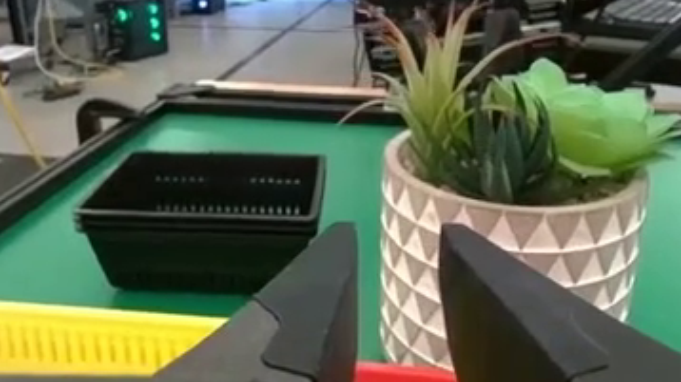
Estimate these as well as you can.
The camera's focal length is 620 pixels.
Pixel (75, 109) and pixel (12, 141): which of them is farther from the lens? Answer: Pixel (75, 109)
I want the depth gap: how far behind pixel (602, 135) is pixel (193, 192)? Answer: 21.2 cm
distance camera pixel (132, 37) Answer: 473.5 cm
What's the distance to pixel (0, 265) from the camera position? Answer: 45.1 cm
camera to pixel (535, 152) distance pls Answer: 26.6 cm
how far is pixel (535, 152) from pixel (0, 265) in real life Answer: 38.6 cm
